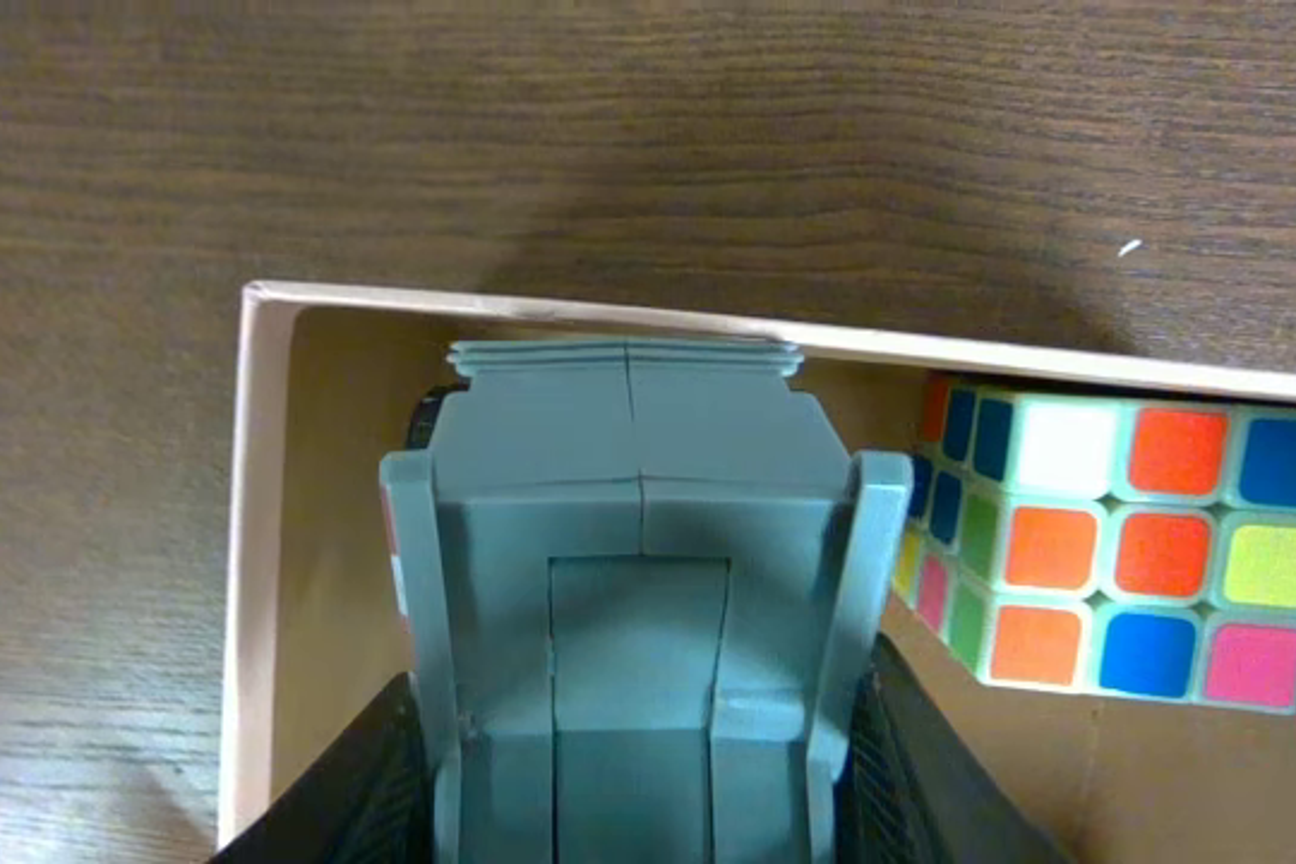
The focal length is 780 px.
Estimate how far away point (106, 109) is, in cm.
22.0
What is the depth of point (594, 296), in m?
0.21
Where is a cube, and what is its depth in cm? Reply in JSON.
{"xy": [1285, 454], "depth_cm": 13.6}
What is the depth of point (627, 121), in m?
0.20
